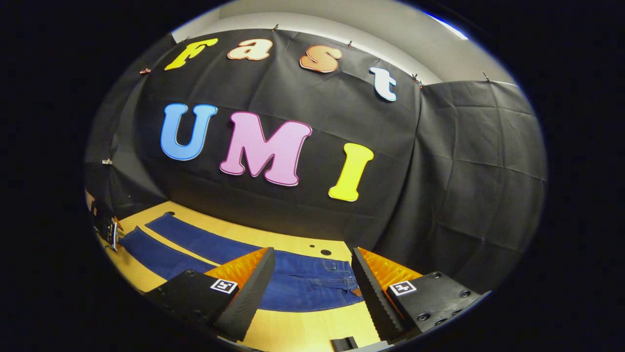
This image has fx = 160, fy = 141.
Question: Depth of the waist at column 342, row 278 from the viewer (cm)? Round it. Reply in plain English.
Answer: Maybe 51 cm.

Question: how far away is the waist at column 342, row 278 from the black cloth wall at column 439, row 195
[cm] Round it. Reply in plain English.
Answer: Best guess: 69 cm.

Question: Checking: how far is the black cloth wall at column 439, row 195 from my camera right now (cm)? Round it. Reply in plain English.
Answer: Roughly 65 cm from the viewpoint.

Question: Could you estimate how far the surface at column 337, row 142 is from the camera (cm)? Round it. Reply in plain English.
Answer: Estimated at 72 cm.

